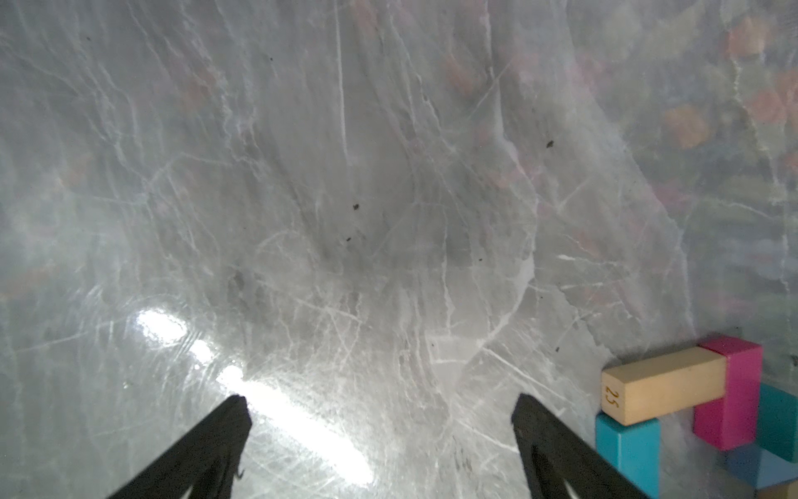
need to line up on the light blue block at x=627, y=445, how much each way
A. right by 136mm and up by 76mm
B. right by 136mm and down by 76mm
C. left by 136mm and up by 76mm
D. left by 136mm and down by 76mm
B
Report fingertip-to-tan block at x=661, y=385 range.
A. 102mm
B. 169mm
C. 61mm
B
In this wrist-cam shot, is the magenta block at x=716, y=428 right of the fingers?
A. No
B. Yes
B
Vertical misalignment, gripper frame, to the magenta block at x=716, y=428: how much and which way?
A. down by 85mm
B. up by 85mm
A
